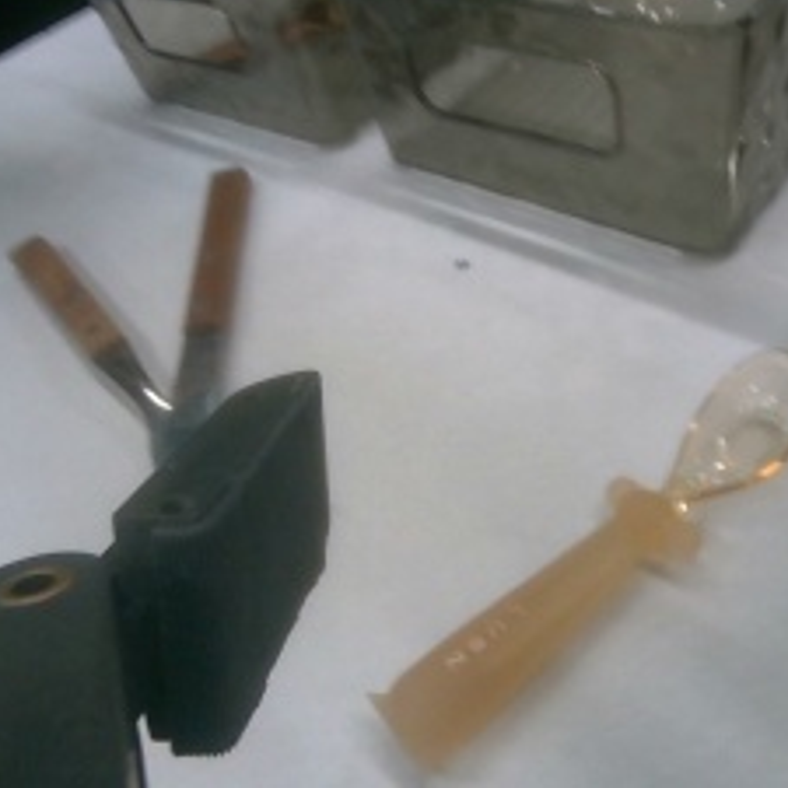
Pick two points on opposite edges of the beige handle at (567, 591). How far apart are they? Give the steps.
Real span ≈ 7.9 cm
Edge pixels: (398, 735), (671, 504)
Apparent span = √((671 - 398)² + (735 - 504)²) = 358 px
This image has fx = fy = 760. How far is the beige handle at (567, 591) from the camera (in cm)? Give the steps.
Depth = focal length × real span / apparent span = 760 × 7.9 / 358 = 16.8 cm
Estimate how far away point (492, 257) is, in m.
0.26
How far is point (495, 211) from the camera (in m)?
0.28
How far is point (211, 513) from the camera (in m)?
0.07
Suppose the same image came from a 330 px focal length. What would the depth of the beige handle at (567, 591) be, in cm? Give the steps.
Depth = focal length × real span / apparent span = 330 × 7.9 / 358 = 7.3 cm
